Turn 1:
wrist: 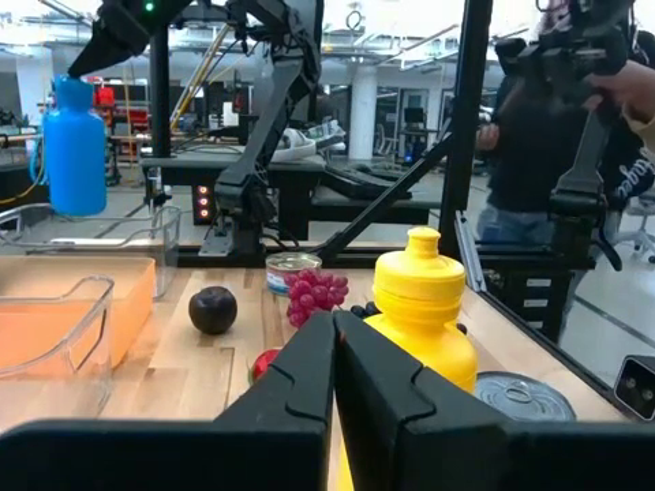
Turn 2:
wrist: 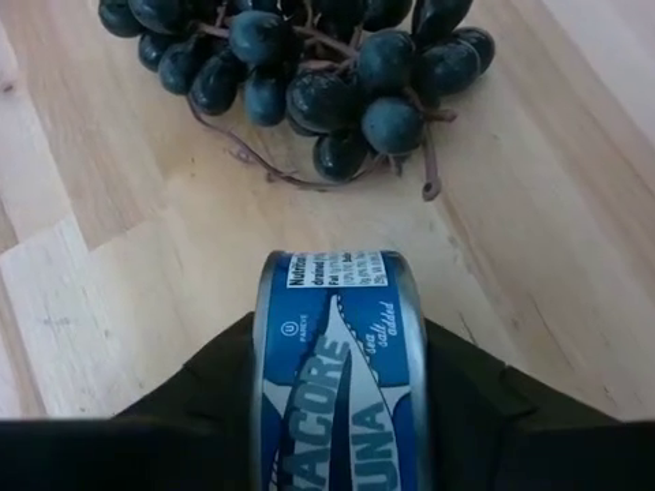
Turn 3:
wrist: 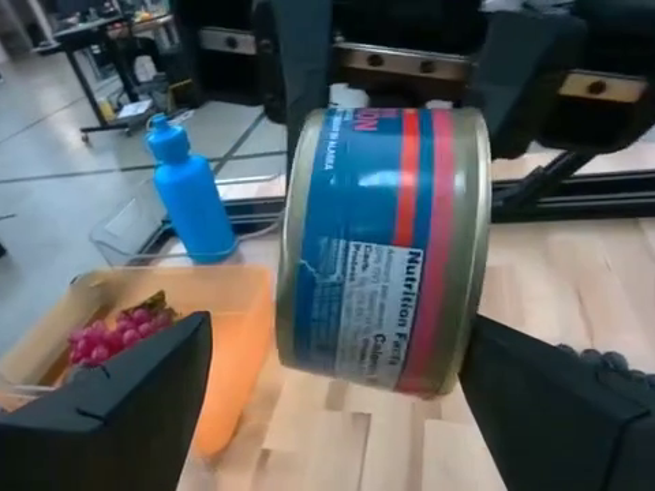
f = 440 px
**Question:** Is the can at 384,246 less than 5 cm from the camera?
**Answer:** no

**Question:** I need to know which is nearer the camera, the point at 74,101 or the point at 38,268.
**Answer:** the point at 38,268

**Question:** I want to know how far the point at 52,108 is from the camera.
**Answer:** 524 cm

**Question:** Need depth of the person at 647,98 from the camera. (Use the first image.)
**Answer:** 51 cm

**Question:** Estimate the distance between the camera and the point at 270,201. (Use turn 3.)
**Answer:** 70 cm

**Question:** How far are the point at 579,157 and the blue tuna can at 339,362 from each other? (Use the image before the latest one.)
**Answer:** 13 cm

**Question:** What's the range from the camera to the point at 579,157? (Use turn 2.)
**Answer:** 16 cm

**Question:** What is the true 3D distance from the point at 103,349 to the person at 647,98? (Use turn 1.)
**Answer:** 62 cm

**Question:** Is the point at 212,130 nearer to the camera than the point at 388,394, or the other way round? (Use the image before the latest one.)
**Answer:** the point at 388,394

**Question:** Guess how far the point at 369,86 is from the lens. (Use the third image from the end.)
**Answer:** 440 cm

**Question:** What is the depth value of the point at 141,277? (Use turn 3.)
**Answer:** 52 cm

